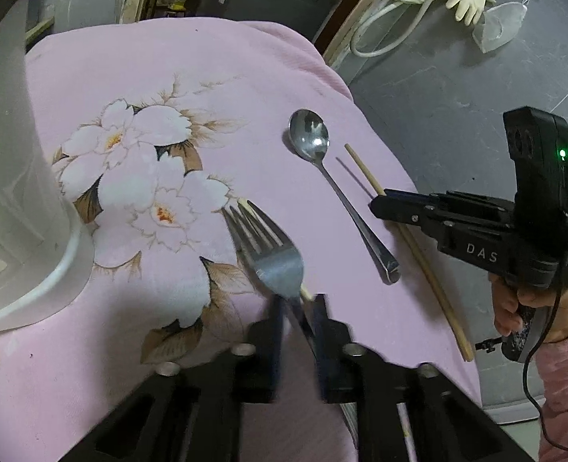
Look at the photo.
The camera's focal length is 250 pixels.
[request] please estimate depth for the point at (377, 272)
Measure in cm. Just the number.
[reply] 17
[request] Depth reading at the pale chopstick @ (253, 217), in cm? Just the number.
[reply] 14
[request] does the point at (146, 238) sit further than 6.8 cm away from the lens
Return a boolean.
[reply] true
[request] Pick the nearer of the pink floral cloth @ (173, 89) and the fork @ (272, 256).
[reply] fork
